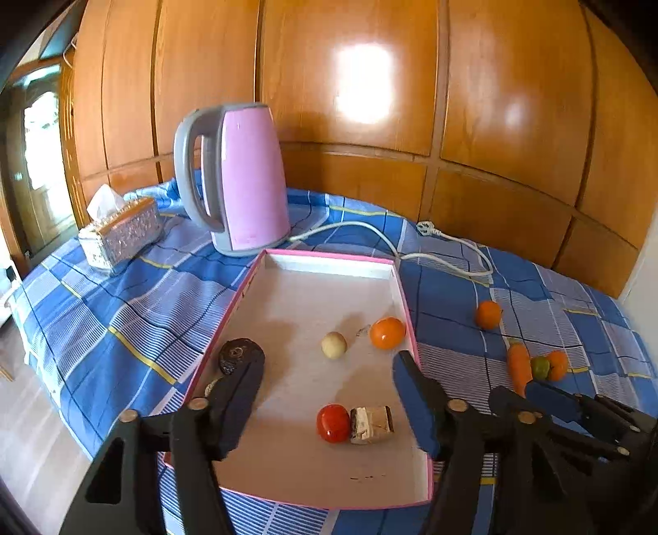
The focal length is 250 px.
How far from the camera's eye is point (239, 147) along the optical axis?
0.296 m

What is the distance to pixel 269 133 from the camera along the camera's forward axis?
318 mm

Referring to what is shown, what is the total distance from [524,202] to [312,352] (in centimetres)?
52.6

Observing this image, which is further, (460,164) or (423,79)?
(460,164)

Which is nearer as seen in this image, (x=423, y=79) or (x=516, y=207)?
(x=423, y=79)

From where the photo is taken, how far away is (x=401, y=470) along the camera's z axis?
15.2cm

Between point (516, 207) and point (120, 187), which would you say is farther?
point (120, 187)

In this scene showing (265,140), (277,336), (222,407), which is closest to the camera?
(222,407)

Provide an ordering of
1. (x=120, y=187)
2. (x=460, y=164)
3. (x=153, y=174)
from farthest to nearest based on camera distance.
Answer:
(x=120, y=187)
(x=153, y=174)
(x=460, y=164)

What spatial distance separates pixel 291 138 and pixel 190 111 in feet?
1.019

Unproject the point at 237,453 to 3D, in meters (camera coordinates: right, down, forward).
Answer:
(-0.069, 0.130, 0.157)

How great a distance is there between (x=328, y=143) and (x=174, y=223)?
1.268 ft

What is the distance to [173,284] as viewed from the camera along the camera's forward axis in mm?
329

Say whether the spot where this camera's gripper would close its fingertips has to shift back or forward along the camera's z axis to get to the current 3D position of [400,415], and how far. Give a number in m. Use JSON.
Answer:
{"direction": "forward", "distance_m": 0.063}

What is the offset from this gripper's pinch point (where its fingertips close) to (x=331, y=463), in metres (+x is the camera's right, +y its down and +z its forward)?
(0.004, 0.099, 0.027)

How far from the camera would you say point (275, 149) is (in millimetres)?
342

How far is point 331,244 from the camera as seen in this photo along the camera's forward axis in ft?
1.357

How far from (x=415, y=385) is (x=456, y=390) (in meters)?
0.175

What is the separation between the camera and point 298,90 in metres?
0.405

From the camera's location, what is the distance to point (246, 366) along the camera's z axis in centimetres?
9.6

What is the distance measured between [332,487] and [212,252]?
0.389m

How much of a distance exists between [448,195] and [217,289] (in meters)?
0.464

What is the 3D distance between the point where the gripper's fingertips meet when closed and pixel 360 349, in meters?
0.131

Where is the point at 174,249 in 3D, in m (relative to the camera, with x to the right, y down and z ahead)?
(-0.289, -0.072, 0.416)

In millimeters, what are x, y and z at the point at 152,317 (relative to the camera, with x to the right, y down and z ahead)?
(-228, 40, 272)

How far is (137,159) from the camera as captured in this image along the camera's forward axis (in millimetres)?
584

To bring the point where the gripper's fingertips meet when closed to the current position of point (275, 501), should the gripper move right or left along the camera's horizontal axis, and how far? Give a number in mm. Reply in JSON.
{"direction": "left", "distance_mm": 32}
